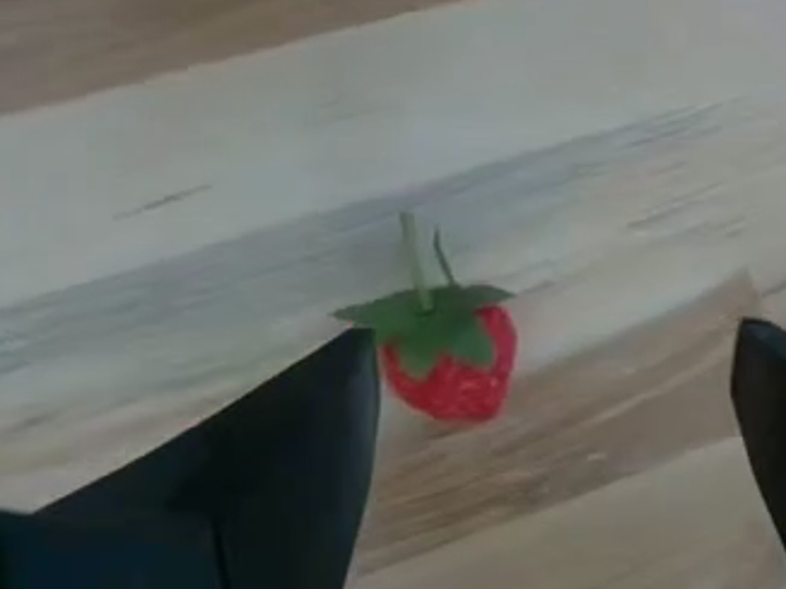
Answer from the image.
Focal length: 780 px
Horizontally, the strawberry at (442, 327) is offset from the gripper to the left.
The gripper's remaining advance to be level with the strawberry at (442, 327) is 0.07 meters.
